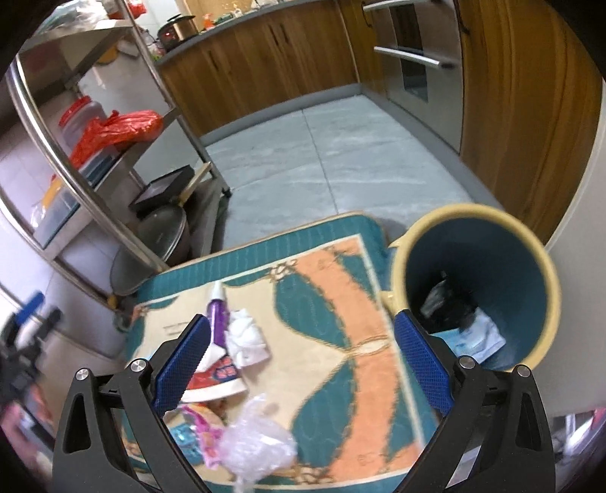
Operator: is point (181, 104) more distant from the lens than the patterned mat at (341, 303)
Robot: Yes.
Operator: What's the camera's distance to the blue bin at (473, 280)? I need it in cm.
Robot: ~34.6cm.
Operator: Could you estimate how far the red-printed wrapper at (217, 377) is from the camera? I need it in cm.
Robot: ~24.9cm.
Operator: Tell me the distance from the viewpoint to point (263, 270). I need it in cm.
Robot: ~36.8cm.
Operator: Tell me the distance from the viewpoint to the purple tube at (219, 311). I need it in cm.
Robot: ~32.2cm.
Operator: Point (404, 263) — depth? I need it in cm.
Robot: ~26.8cm.
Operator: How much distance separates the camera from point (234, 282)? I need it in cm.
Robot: ~37.1cm.
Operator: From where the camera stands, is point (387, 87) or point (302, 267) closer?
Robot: Point (302, 267).
